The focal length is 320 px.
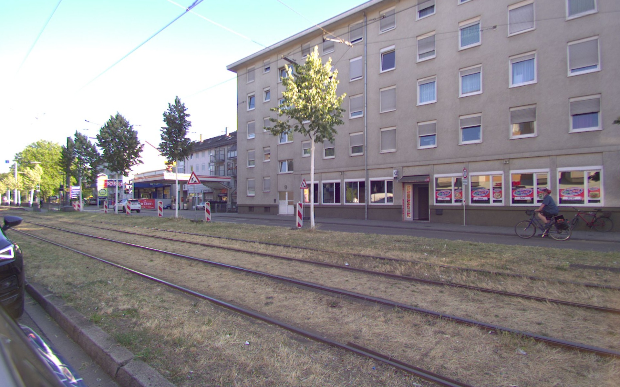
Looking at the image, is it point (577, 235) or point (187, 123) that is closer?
point (577, 235)

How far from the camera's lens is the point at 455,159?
1889 cm

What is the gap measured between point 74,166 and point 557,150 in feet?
126

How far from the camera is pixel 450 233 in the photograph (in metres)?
15.5

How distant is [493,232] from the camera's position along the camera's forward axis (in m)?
15.1

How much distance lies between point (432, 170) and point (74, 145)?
32929 mm

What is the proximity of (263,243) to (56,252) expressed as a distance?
561cm

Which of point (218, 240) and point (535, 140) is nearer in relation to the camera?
point (218, 240)

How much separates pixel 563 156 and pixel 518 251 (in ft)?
37.2

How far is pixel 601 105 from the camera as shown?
14.9 metres

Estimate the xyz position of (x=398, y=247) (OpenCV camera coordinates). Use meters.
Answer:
(2.62, 1.50, 8.98)

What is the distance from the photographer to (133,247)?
382 inches

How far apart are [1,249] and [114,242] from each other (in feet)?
26.4

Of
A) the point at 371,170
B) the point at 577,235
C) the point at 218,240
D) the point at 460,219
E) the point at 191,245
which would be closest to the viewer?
the point at 191,245

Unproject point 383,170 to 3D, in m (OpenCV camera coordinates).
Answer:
(5.33, -1.49, 22.00)

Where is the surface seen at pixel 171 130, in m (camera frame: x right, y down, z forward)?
(-8.05, -3.64, 19.42)

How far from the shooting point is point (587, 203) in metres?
15.2

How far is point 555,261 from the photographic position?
6741 mm

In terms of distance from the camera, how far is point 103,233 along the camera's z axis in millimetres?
14539

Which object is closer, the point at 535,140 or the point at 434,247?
the point at 434,247

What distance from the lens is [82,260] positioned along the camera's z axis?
7359 millimetres

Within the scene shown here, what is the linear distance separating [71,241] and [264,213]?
1878 cm

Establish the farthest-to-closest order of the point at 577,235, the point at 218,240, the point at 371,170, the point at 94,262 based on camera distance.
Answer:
the point at 371,170, the point at 577,235, the point at 218,240, the point at 94,262
